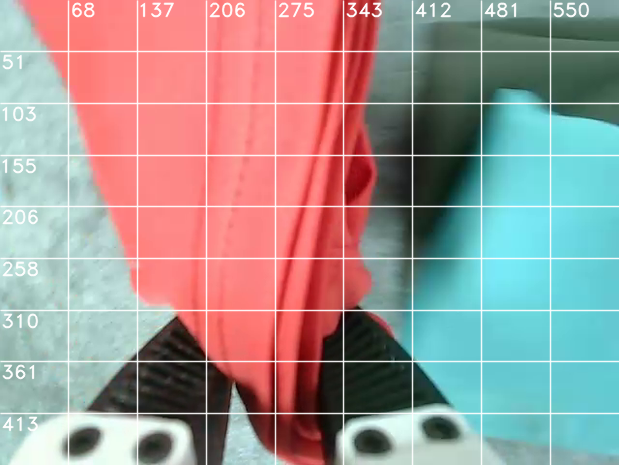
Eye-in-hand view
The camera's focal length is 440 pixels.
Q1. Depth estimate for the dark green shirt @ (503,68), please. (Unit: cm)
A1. approximately 16.6 centimeters

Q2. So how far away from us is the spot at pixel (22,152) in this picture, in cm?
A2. approximately 20.7 centimeters

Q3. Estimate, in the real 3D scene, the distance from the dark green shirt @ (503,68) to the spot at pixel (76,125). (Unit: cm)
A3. approximately 18.2 centimeters

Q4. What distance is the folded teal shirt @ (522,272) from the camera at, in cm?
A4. approximately 17.2 centimeters

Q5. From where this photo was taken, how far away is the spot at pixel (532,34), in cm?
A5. approximately 16.3 centimeters

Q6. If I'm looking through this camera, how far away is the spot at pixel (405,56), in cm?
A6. approximately 18.4 centimeters

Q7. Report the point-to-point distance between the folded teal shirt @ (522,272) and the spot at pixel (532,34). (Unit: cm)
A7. approximately 8.9 centimeters

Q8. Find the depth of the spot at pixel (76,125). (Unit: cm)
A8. approximately 20.1 centimeters

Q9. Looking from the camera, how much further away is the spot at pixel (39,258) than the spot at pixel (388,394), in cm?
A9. approximately 13.8 centimeters

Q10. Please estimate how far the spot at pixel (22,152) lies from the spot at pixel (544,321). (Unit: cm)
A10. approximately 24.2 centimeters

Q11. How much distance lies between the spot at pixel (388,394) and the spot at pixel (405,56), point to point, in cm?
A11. approximately 14.4 centimeters

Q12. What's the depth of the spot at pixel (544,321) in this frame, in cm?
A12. approximately 18.0 centimeters

